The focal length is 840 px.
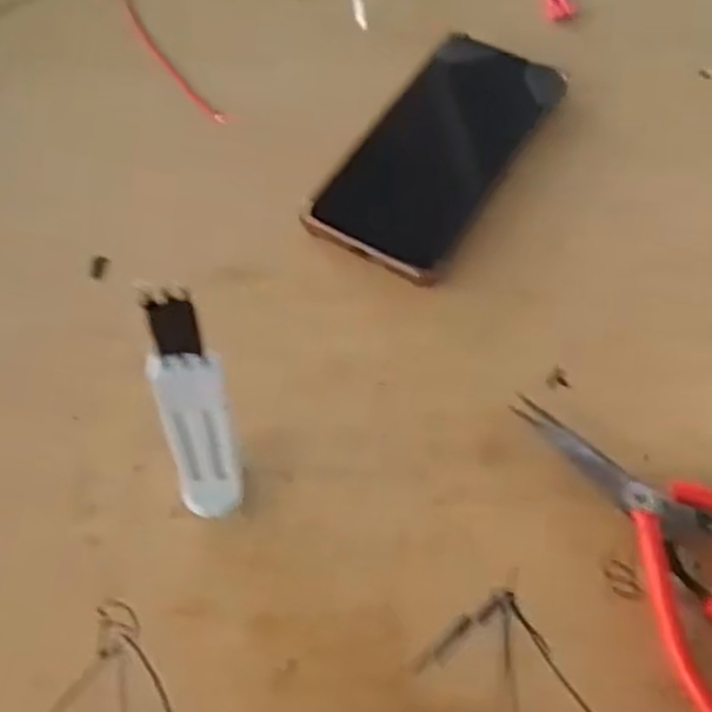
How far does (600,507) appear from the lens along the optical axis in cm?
34.9

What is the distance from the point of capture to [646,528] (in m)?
0.33

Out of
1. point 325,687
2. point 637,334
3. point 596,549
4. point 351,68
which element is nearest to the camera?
point 325,687

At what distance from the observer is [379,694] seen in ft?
1.01

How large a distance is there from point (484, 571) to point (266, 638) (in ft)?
0.28

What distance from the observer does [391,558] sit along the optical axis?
33.3cm

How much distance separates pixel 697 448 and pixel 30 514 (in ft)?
0.89

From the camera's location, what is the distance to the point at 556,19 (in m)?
0.50

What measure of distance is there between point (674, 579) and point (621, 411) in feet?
0.23

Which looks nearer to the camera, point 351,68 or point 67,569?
point 67,569

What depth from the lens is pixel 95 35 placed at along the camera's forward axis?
46.7 cm

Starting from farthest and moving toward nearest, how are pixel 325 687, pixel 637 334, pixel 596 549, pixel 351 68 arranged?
1. pixel 351 68
2. pixel 637 334
3. pixel 596 549
4. pixel 325 687

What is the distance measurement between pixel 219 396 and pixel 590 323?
19.4 centimetres

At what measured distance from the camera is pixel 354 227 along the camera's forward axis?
1.334 feet

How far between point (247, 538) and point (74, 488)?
0.07 metres

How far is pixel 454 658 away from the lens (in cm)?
31.9

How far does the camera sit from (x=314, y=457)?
346 mm

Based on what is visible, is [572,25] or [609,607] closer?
[609,607]

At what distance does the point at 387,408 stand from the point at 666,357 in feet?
0.42

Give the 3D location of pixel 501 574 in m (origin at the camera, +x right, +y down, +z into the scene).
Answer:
(0.054, 0.081, 0.335)

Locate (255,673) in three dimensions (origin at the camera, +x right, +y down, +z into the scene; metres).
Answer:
(-0.037, 0.112, 0.310)

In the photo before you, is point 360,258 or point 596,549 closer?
point 596,549

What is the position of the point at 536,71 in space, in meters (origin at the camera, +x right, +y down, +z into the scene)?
(0.095, -0.154, 0.446)
